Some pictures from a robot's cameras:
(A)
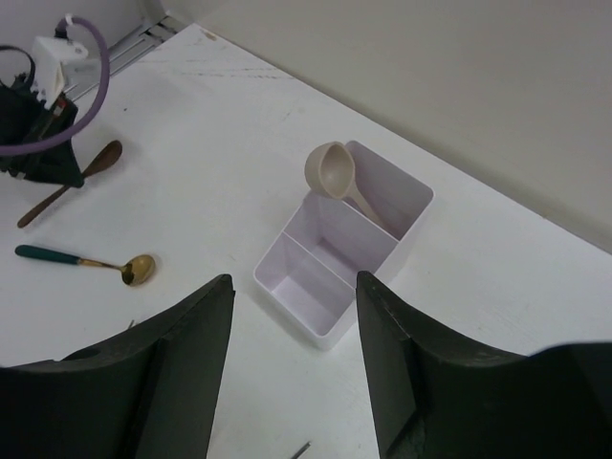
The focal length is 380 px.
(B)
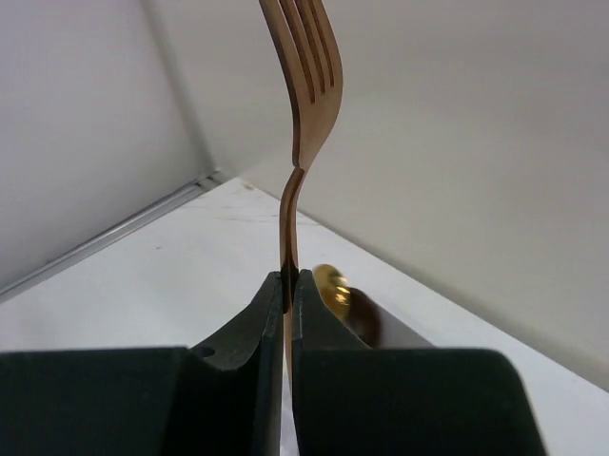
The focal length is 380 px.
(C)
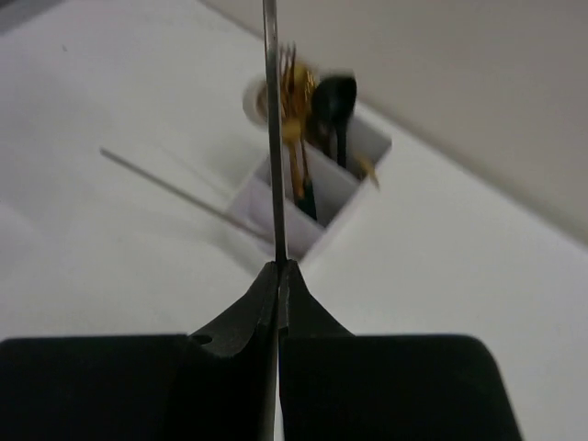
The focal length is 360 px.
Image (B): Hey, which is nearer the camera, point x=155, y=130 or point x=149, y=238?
point x=149, y=238
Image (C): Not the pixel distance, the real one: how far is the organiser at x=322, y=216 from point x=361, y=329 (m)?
0.131 m
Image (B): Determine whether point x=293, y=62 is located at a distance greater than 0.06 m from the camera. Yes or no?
yes
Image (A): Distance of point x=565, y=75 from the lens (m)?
0.324 m
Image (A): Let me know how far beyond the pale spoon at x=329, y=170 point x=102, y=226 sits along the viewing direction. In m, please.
0.159 m
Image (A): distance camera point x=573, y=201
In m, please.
0.415 m
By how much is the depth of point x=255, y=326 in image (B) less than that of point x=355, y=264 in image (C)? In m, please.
0.332 m
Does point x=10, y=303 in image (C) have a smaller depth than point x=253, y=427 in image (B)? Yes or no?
no
